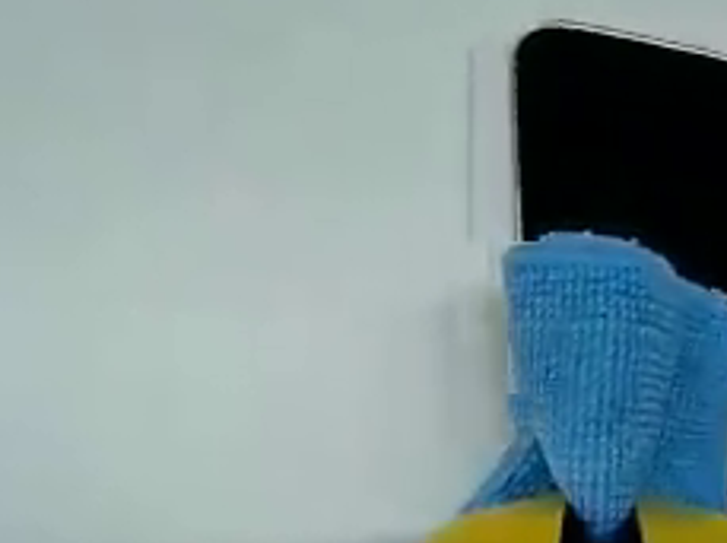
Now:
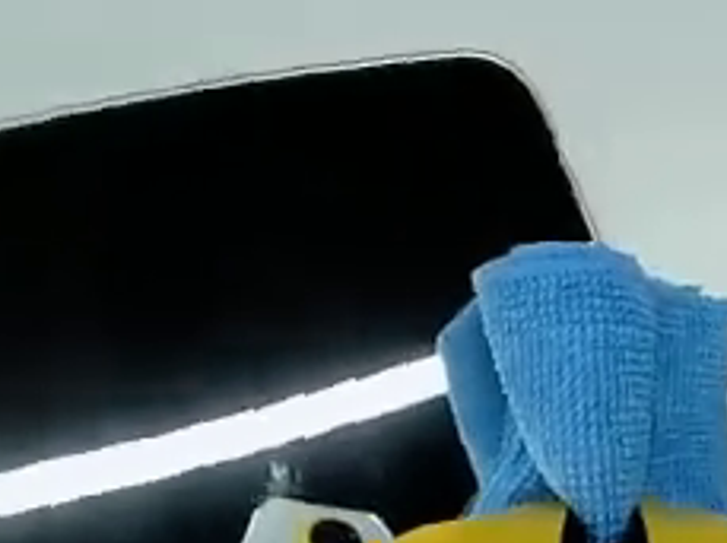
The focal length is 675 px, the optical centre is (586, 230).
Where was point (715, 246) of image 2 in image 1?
out of view
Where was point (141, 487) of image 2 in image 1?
out of view
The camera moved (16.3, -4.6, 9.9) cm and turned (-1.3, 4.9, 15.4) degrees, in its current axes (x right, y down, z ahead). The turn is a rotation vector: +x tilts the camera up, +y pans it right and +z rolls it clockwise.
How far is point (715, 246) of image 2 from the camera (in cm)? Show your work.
Same point in image 1: out of view, so can't triangulate
Estimated depth ≈ 18.6 cm
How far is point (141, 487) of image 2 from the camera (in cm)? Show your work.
Same point in image 1: out of view, so can't triangulate
Estimated depth ≈ 10.5 cm
